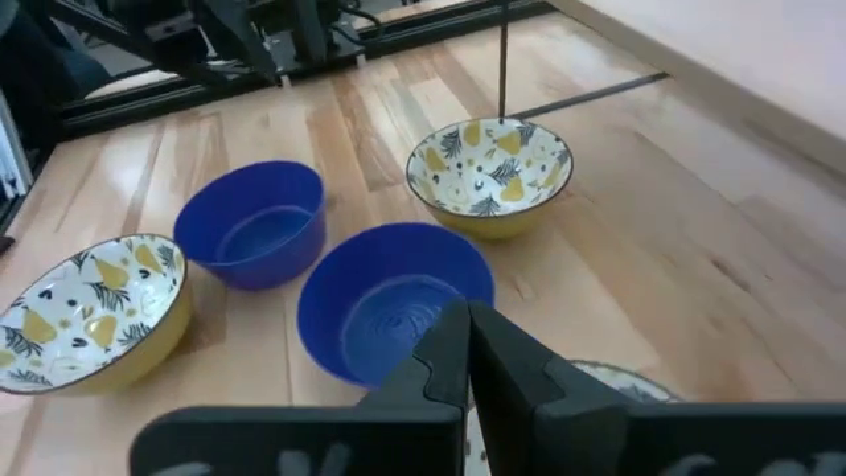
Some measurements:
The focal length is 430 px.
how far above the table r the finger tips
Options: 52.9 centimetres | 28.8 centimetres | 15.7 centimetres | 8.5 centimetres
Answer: 15.7 centimetres
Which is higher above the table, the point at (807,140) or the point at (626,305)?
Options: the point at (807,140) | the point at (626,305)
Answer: the point at (807,140)
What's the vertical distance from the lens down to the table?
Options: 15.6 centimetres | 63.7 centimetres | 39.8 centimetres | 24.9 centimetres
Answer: 24.9 centimetres
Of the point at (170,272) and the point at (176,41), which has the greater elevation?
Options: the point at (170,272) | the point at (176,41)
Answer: the point at (176,41)
